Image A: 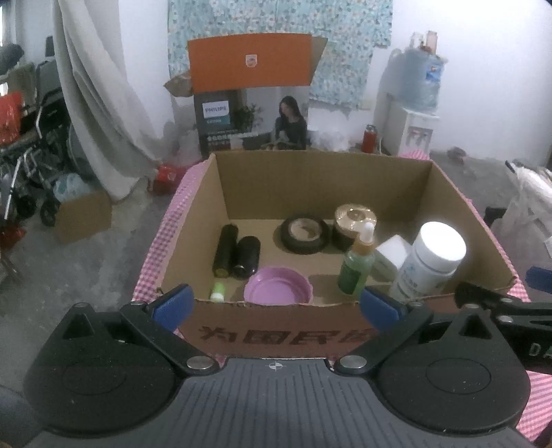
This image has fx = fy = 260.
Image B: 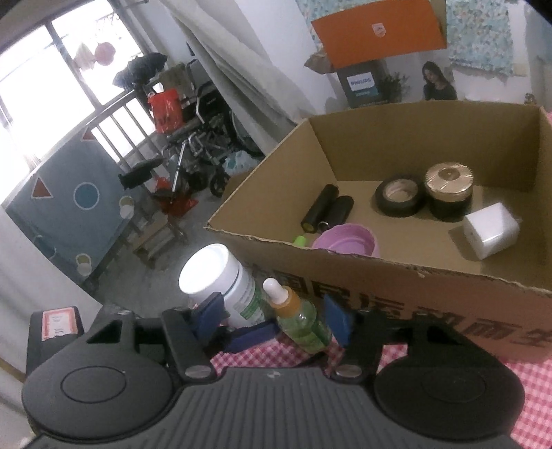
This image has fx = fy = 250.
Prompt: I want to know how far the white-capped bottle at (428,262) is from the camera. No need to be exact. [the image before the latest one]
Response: about 198mm

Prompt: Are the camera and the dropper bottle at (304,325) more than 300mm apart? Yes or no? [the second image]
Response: no

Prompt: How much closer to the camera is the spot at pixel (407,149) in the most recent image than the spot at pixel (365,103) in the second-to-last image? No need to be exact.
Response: 1218mm

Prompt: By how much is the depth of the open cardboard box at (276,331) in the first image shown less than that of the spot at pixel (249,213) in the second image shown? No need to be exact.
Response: 78mm

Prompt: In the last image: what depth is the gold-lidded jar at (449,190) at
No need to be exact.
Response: about 210mm

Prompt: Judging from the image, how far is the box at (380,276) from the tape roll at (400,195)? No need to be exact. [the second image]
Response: about 188mm

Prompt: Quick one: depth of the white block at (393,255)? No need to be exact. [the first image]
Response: about 292mm

